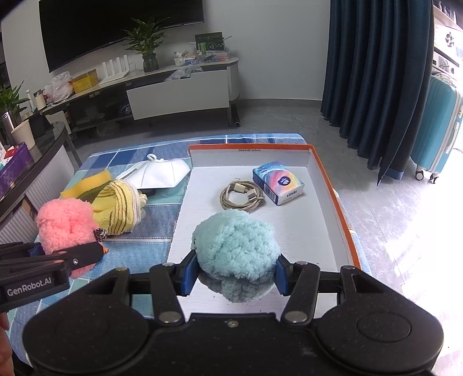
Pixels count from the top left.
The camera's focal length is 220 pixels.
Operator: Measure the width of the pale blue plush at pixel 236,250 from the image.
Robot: 4.3 cm.
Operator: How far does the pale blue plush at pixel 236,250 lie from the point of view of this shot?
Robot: 10.7 cm.
